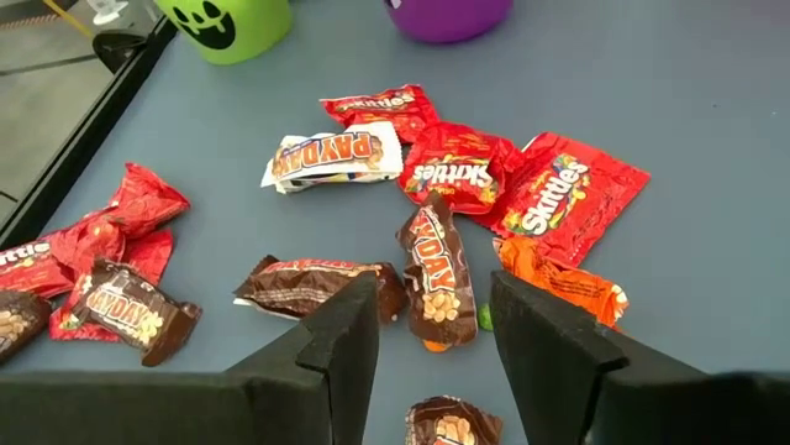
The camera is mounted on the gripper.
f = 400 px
Suppose a depth-based mist overlay is applied to the picture. Which of the brown Payday bar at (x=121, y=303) or the dark brown candy at (x=446, y=422) would be hidden less by the mist?
A. the brown Payday bar B. the dark brown candy

B

Project the centers of the dark brown candy at (x=446, y=422) and the brown Payday bar onto the image's horizontal axis. Which end of the resulting interval, left or right, comes from the brown Payday bar?
A. left B. right

A

In a left-right flipped copy of this picture, which side would the orange candy packet at (x=588, y=291) be on relative to the brown Payday bar, left or right?
A. left B. right

A

If a point cloud filter discards everything nearer than a cutoff distance, which of the dark brown candy at (x=446, y=422) or the brown Payday bar could survive while the other is cut?
A. the dark brown candy B. the brown Payday bar

B

For an arm entering from the left edge of the camera's view, which of the dark brown candy at (x=446, y=422) or the orange candy packet at (x=588, y=291) is first in line?
A. the dark brown candy B. the orange candy packet

A

